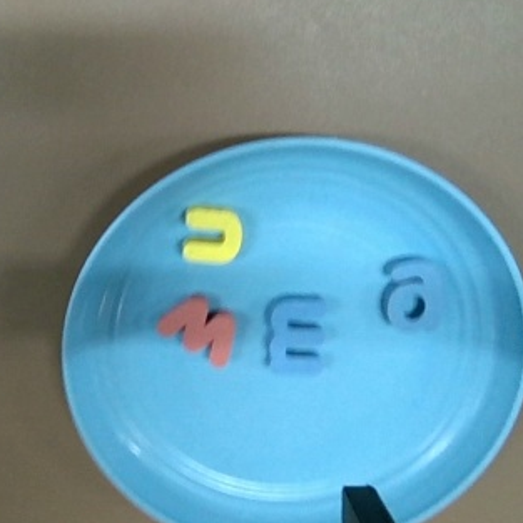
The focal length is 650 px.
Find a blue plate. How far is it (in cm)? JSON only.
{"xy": [356, 293], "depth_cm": 28.2}
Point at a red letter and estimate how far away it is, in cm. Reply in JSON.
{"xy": [204, 333], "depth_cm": 28.5}
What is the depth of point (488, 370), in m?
0.280
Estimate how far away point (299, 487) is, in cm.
31.1
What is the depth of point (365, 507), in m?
0.136
